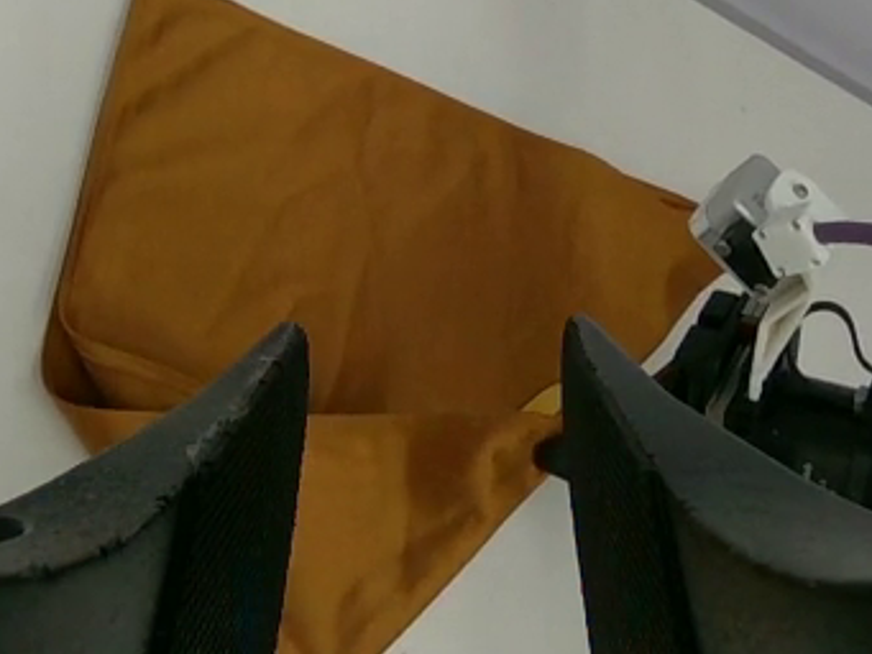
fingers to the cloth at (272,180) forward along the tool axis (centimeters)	25.8
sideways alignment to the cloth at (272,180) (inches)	left: 3.2
